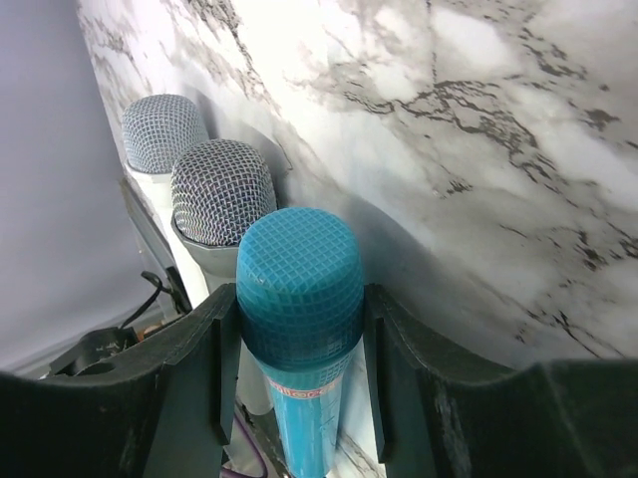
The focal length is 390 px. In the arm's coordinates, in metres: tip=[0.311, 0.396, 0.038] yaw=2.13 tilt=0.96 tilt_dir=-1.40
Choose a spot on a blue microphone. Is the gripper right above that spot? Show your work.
Blue microphone: pixel (300, 271)
Spot straight below the gripper: (351, 270)
Offset right in the image ~ 0.020 m, ignoring height (the point only appears left of the landing spot because of the viewpoint)
Offset up in the image ~ 0.029 m
Image right, in the arm's axes = (cos(yaw), sin(yaw)) = (cos(2.13), sin(2.13)) = (-0.531, 0.848)
Image up, in the arm's axes = (-sin(yaw), cos(yaw)) = (-0.848, -0.531)
Move = offset right * image right + offset up * image up = 0.020 * (-0.531, 0.848) + 0.029 * (-0.848, -0.531) = (-0.035, 0.002) m
Goal = tip + move = (0.311, 0.396) + (-0.035, 0.002) = (0.276, 0.398) m
Length of the move = sqrt((-0.035)**2 + 0.002**2) = 0.035 m
Lined up (within 0.02 m)? 0.035 >= 0.02, so no
